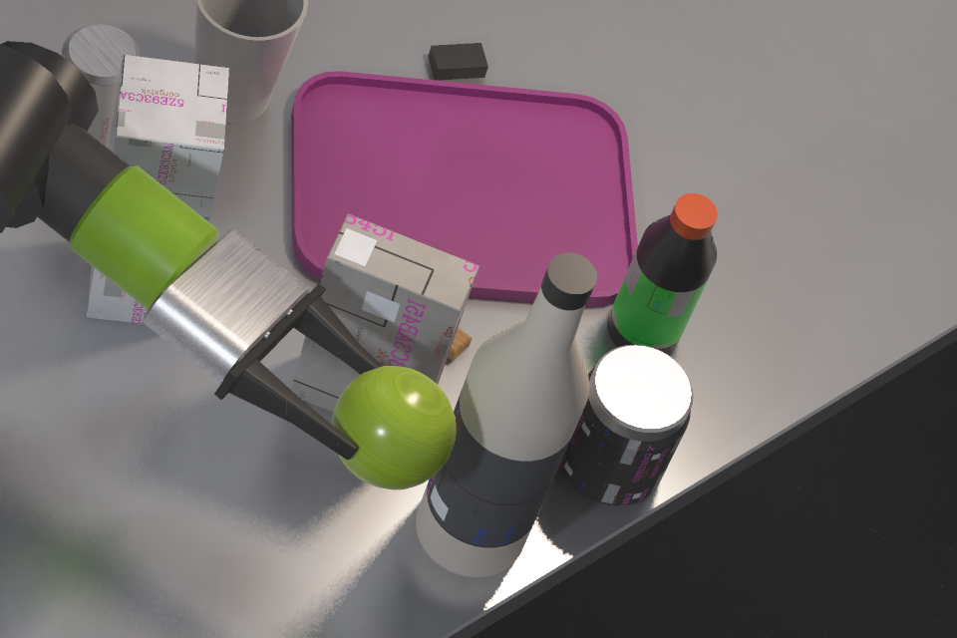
1. Tell me if the block located at [458, 61] is farther away than the box located at [386, 307].
Yep
2. Now determine: point [47, 190] or the tray located at [466, 175], which is farther from the camera?
tray located at [466, 175]
3. distance camera the jar located at [628, 426]
Answer in meters.
1.86
4. Would point [942, 581] be farther from the viewpoint than point [46, 234]?
Yep
